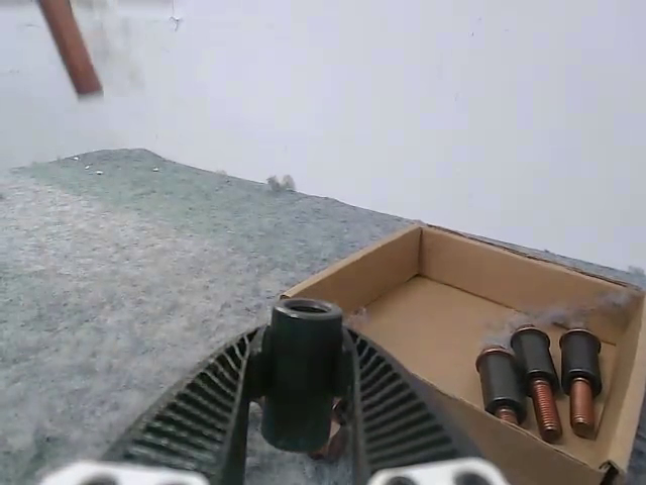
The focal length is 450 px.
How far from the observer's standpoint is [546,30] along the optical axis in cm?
35.9

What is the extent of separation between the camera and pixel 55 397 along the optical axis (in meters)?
0.222

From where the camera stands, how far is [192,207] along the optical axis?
1.548 ft

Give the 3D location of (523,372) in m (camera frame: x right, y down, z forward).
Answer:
(0.097, 0.066, 0.234)

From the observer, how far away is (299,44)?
0.481 m

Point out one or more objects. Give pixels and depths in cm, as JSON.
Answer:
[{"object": "sleeve", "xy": [304, 345], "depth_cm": 11.3}]

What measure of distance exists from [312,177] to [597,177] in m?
0.284

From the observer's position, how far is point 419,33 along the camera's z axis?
412 millimetres

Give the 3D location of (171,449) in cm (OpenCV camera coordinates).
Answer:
(-2.8, 3.6, 7.9)

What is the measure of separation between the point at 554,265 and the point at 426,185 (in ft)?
0.599

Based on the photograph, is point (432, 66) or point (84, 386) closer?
point (84, 386)

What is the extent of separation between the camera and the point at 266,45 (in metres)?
0.504

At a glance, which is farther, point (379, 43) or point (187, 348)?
point (379, 43)

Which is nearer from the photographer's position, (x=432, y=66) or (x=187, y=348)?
(x=187, y=348)

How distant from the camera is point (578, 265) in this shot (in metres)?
0.389

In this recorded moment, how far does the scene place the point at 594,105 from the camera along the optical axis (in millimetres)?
357

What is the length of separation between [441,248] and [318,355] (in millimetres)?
237

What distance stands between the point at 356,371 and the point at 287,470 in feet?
0.375
